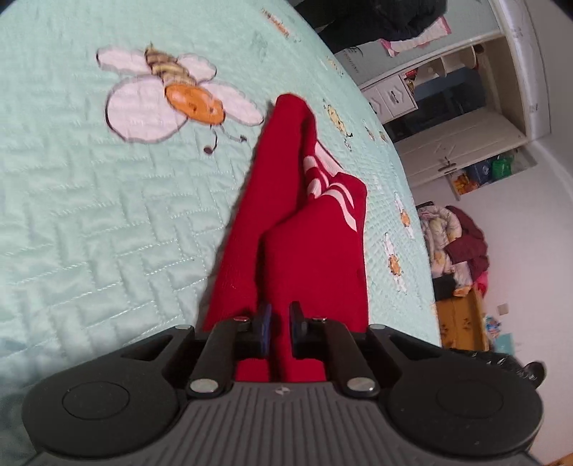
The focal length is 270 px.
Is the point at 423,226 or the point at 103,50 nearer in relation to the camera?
the point at 103,50

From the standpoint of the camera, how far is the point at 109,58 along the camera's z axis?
145mm

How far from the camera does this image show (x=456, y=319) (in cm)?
133.4

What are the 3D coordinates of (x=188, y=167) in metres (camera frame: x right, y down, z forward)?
(-0.073, -0.059, 0.192)

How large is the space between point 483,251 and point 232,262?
6.529 ft

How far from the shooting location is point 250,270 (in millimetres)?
191

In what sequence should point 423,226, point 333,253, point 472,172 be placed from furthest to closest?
point 472,172 → point 423,226 → point 333,253

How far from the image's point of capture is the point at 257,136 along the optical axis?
0.28 meters

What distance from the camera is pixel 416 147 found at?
9.132 ft

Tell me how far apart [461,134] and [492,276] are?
1717mm

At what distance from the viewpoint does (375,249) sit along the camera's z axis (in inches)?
19.41

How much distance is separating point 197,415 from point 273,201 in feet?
0.68

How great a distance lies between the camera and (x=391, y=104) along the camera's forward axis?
6.581ft

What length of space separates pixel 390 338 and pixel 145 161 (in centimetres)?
17.8

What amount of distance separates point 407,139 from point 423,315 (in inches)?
119.35

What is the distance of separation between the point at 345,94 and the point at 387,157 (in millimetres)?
351

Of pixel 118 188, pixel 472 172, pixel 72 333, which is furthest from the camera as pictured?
pixel 472 172

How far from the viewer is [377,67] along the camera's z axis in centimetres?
176.0

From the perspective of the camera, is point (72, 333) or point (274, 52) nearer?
point (72, 333)

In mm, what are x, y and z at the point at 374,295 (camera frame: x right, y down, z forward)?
(152, 87, 417)

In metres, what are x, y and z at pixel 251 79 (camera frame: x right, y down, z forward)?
(-0.043, -0.229, 0.320)

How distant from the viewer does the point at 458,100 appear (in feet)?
11.43

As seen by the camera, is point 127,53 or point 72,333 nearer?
point 72,333
